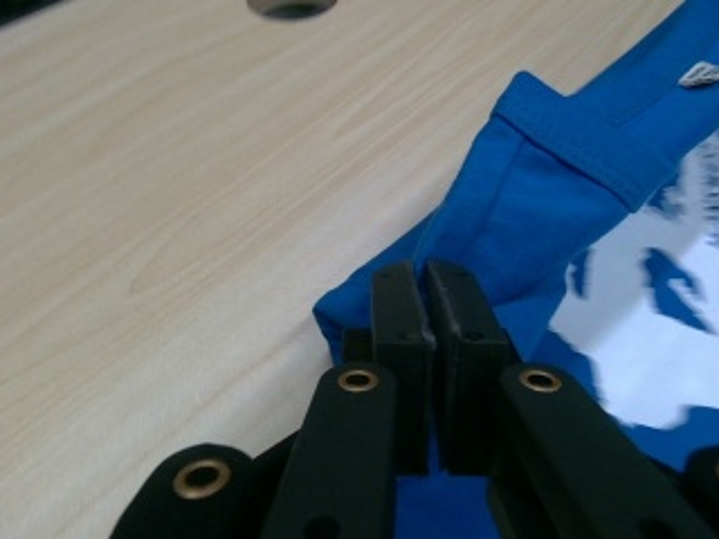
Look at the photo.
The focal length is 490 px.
The spot at pixel (x=59, y=201) appears at a camera distance of 18.9 cm.
The spot at pixel (x=86, y=376) appears at a camera distance of 15.2 cm.
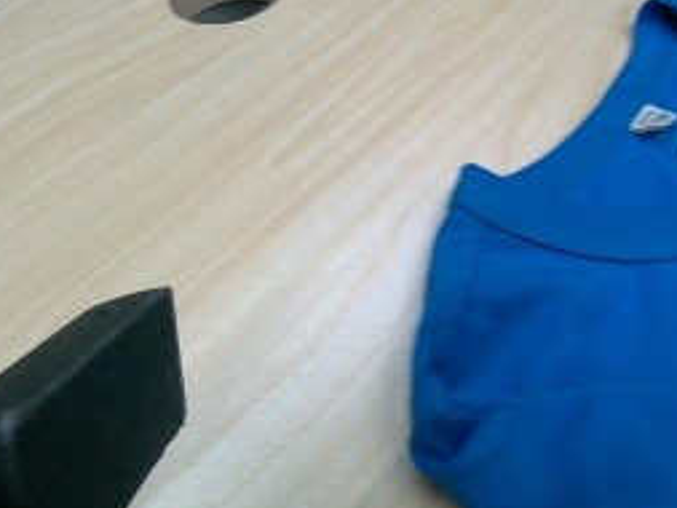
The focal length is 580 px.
The spot at pixel (x=632, y=386) appears at a camera distance of 13.4 cm.
The spot at pixel (x=236, y=121) appears at a camera distance of 21.4 cm.
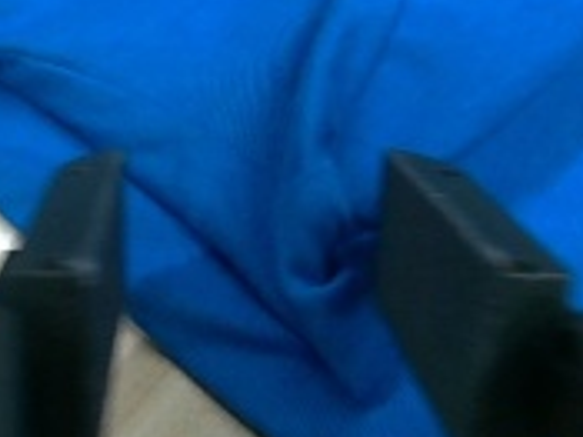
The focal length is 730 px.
The spot at pixel (x=551, y=405) appears at a camera distance of 7.6 cm.
The spot at pixel (x=128, y=158) appears at a camera distance of 10.7 cm.
